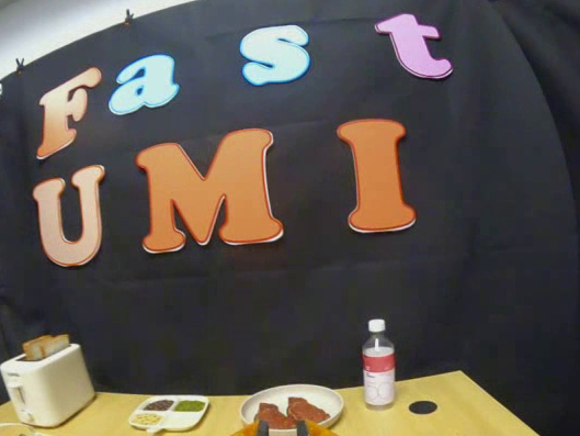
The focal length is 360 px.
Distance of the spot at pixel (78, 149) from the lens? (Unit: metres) About 0.906 metres.
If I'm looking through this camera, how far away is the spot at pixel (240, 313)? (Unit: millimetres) About 778 millimetres.
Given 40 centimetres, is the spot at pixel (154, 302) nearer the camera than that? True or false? False.
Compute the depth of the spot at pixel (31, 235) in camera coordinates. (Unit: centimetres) About 87.5 centimetres.
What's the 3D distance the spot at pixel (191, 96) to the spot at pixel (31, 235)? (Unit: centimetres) About 65.5 centimetres.
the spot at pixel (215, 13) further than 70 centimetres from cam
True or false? True.
